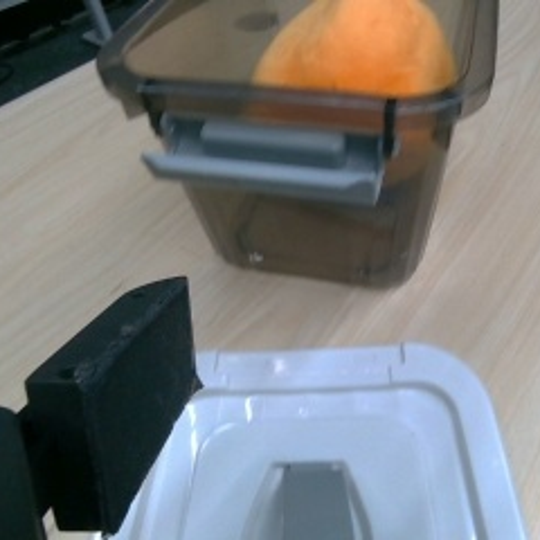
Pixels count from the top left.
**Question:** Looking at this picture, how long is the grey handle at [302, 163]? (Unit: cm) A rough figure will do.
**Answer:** 9 cm, roughly.

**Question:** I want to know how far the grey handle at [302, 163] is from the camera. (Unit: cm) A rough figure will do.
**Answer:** The camera is 19 cm from the grey handle at [302, 163].

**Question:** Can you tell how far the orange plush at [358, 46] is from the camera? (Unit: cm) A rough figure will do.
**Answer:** Looks like 26 cm.

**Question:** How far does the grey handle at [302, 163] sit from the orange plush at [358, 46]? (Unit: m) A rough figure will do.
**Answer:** The distance is about 0.11 m.

